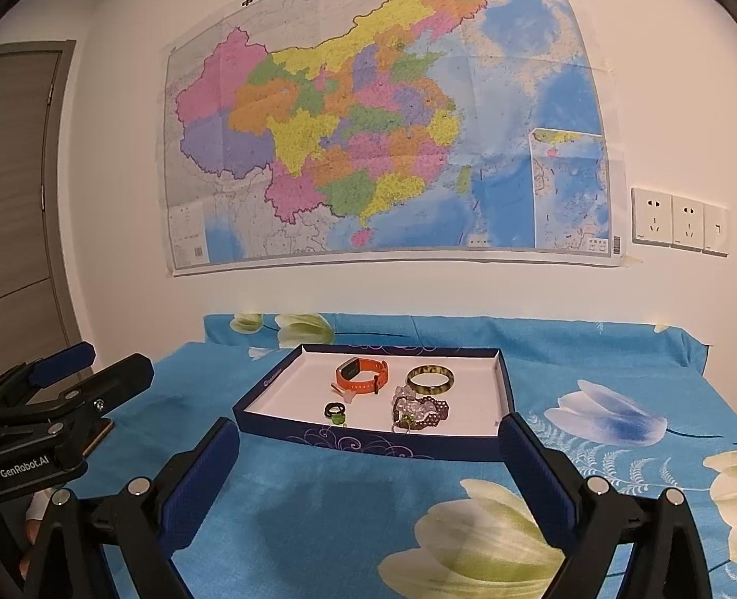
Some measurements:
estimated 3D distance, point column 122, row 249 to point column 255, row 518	92.0 centimetres
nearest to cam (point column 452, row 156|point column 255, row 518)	Point column 255, row 518
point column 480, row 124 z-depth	41.3 centimetres
